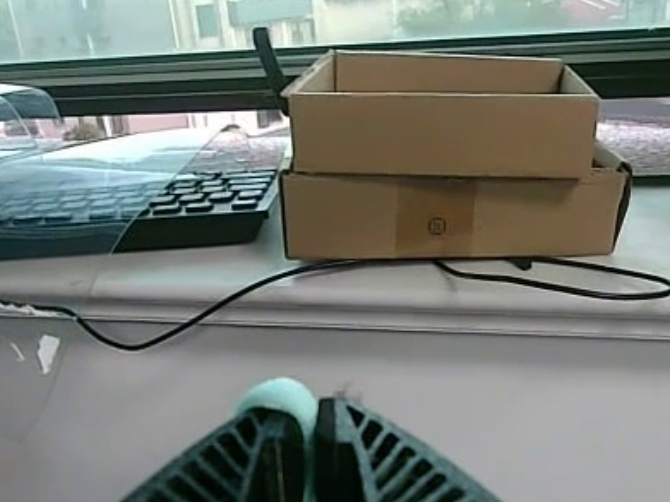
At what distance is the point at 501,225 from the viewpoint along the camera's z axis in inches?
14.49

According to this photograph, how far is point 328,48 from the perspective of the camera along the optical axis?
2.231 feet

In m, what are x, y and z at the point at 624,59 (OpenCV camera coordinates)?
(0.228, -0.151, 0.615)

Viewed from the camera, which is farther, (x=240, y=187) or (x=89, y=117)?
(x=89, y=117)

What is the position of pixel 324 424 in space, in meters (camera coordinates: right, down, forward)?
(-0.002, 0.028, 0.126)

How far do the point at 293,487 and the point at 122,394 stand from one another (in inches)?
13.07

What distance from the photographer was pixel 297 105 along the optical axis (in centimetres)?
34.3

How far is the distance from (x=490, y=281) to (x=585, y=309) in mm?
44

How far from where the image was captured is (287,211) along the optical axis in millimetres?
367

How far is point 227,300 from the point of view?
1.249ft

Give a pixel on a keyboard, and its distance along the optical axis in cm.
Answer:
(103, 211), 43.3 cm

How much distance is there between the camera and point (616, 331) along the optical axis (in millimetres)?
352

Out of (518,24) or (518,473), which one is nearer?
(518,473)

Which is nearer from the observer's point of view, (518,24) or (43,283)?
(43,283)

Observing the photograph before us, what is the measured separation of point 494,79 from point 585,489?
242 millimetres

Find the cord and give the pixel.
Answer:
(281, 391)

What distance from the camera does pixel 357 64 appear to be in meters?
0.47

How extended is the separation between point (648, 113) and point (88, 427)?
1.596ft

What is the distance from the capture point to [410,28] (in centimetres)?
65.9
